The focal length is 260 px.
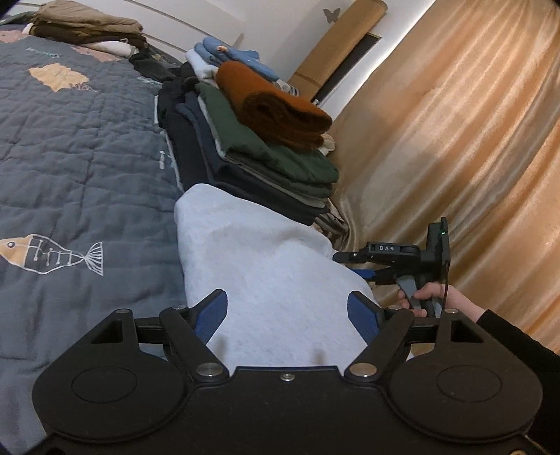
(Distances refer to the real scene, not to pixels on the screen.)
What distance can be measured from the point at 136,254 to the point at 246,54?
26.44 inches

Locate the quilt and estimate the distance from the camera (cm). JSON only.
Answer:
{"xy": [70, 147], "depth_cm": 28.8}

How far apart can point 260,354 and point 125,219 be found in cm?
22.6

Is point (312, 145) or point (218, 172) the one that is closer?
point (218, 172)

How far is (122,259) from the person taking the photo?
0.234m

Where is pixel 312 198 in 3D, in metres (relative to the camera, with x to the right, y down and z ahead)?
(0.044, -0.056, 0.468)

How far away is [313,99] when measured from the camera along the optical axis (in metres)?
1.569

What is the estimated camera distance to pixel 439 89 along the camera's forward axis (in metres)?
0.945

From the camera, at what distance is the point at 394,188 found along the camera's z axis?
1108 mm

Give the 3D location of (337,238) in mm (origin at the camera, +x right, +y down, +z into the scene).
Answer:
(240, 40, 1248)

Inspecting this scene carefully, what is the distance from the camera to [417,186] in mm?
1020

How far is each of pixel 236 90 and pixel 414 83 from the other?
112.9 cm

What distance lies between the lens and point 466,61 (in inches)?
33.00

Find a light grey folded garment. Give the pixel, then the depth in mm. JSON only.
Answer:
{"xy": [265, 265], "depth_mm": 267}

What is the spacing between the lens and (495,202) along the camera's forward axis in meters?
0.717

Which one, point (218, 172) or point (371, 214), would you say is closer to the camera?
point (218, 172)

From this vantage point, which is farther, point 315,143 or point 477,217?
point 477,217

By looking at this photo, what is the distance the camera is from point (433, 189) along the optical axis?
961 millimetres

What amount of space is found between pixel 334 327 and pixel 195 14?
167.9cm

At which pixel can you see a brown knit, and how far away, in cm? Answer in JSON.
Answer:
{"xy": [280, 108], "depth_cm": 37.3}
